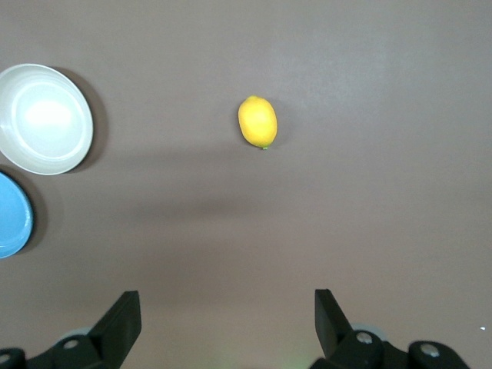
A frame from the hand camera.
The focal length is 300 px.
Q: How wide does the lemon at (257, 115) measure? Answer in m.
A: 0.062
